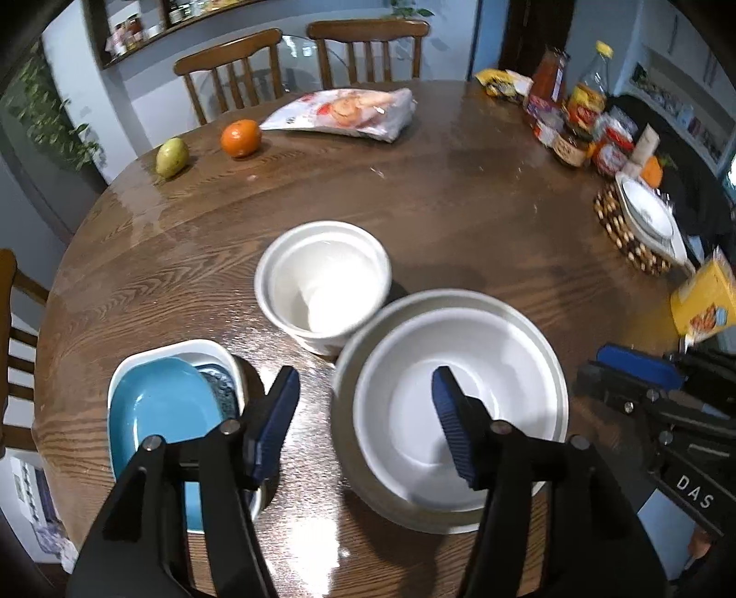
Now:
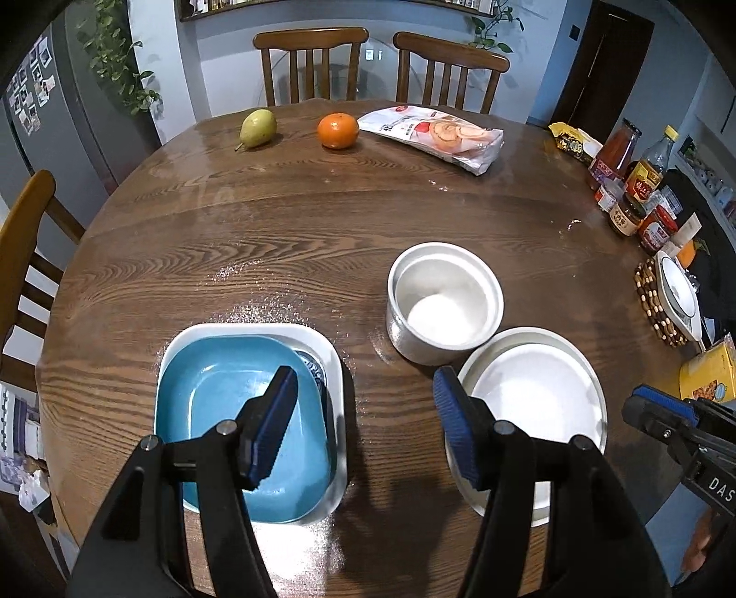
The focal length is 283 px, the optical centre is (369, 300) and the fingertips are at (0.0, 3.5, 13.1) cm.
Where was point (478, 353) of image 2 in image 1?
[363, 333]
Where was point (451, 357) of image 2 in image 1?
[339, 343]
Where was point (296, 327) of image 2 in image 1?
[197, 343]
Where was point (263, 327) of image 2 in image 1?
[171, 348]
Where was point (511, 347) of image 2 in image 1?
[410, 319]
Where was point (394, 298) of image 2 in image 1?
[265, 298]
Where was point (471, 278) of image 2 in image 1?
[357, 251]
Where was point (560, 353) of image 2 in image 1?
[481, 314]
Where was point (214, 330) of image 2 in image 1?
[137, 361]
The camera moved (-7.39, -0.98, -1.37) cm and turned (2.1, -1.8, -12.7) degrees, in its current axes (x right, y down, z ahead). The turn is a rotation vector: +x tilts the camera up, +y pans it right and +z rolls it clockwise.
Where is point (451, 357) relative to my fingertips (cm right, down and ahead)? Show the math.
Same point in image 1: (339, 343)
Lens distortion: small
With the camera's turn undone = (339, 343) rotated by (-2.1, 1.8, 12.7) degrees = (338, 347)
Parallax in x = 338 − 451 = -113 px
Pixels from centre = 338 − 369 = -31 px
Depth = (focal length × move right − pixels from centre × move ahead) / parallax = (283 × (-7.39) − (-31) × (-1.37)) / (-113) = (-2091.37 − 42.47) / (-113) = -2133.84 / (-113) = 18.9 cm
Right of the camera ≈ 5.7 cm
Down from the camera ≈ 4.0 cm
Offset = (right, down, depth) − fingertips = (5.7, 4.0, 18.9) − (0.0, 3.5, 13.1) = (5.7, 0.5, 5.8) cm
Between the fingers? no
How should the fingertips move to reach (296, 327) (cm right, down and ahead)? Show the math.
Same point in image 1: (197, 343)
Lens distortion: too large to triangulate
Depth by eye ≈ 20.0 cm
Right of the camera ≈ -5.3 cm
Down from the camera ≈ 2.0 cm
Offset = (right, down, depth) − fingertips = (-5.3, 2.0, 20.0) − (0.0, 3.5, 13.1) = (-5.3, -1.5, 6.9) cm
Between the fingers? no
